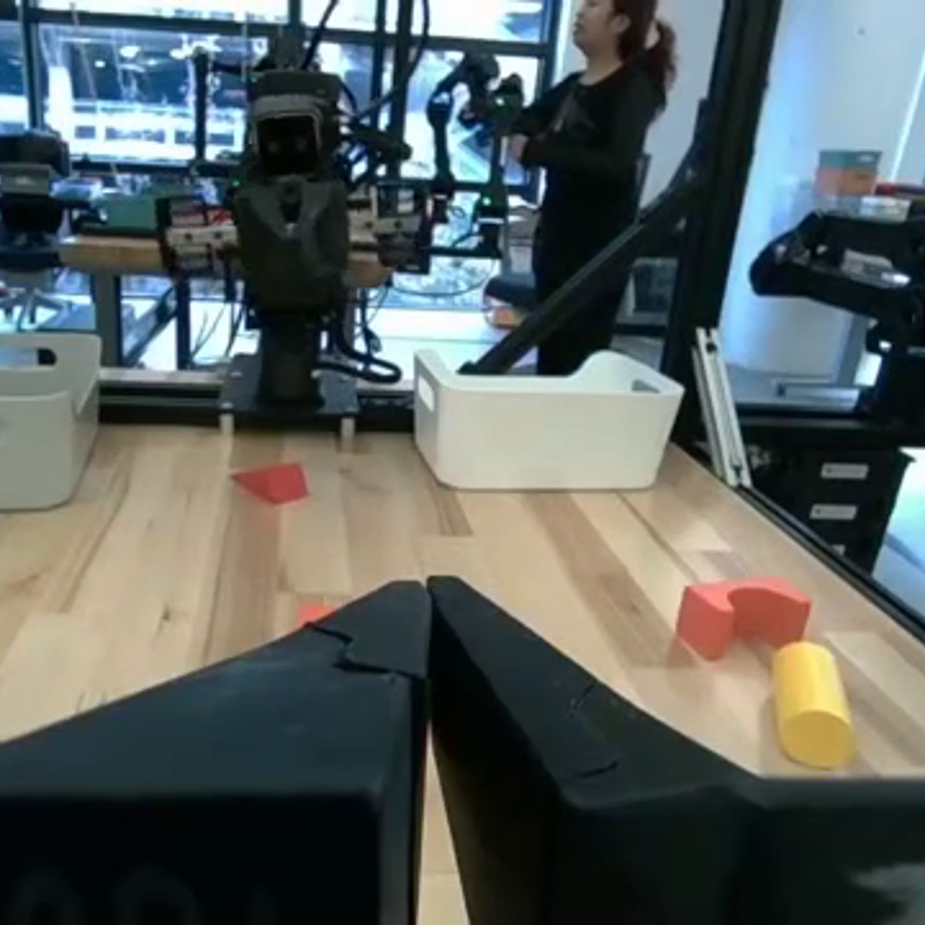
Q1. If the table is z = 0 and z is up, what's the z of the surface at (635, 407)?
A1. 7.0 cm

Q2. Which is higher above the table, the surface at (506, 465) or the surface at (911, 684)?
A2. the surface at (506, 465)

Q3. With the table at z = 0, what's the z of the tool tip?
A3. 18.9 cm

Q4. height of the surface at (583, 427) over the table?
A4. 5.3 cm

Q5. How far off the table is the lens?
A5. 24.6 cm

